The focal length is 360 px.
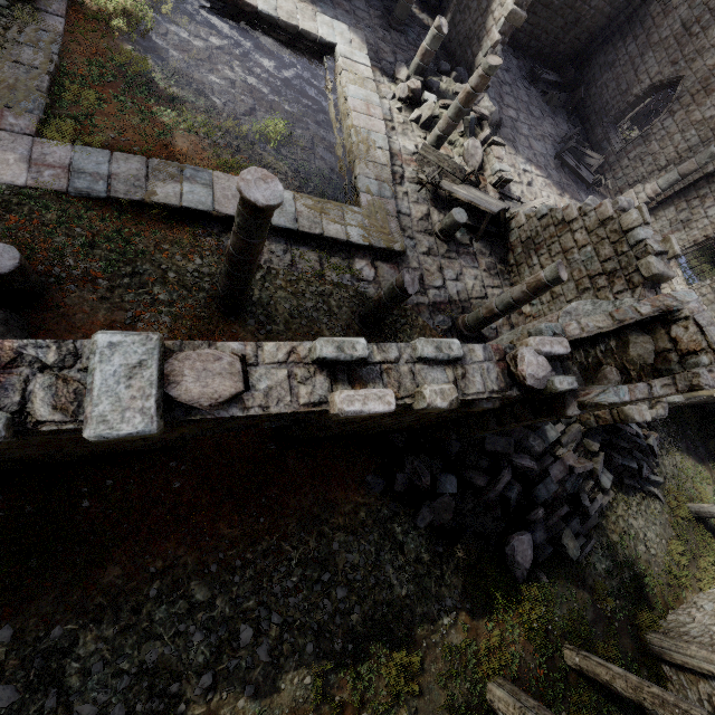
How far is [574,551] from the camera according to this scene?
9.16 m

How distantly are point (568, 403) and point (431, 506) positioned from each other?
418 centimetres

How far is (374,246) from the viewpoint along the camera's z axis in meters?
10.2

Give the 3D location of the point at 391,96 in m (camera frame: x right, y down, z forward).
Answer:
(1.26, -9.66, 13.23)

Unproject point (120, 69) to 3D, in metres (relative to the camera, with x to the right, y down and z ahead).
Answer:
(-6.04, -7.32, 9.09)

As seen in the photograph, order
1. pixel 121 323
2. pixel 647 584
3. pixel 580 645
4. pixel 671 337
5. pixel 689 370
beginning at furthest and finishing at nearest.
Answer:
pixel 647 584 → pixel 580 645 → pixel 121 323 → pixel 671 337 → pixel 689 370

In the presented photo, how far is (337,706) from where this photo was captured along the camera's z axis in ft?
19.7

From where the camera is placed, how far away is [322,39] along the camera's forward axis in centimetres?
1241

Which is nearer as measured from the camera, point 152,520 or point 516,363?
point 516,363

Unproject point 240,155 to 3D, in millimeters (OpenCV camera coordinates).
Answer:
(-3202, -5530, 9805)

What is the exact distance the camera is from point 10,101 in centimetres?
731

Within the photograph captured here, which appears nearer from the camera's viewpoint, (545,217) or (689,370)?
(689,370)

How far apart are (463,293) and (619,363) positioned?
6.84m

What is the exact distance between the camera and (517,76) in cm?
1856

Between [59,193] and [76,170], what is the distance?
659 millimetres

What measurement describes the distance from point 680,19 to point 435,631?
1038 inches

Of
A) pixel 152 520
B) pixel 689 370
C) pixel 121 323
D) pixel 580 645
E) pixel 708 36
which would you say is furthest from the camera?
pixel 708 36

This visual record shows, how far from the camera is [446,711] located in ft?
21.9

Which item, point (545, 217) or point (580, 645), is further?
point (545, 217)

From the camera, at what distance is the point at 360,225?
10.1 m

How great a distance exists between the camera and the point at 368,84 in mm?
12484

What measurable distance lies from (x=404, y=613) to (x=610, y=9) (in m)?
27.9

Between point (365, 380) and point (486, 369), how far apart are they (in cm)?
173
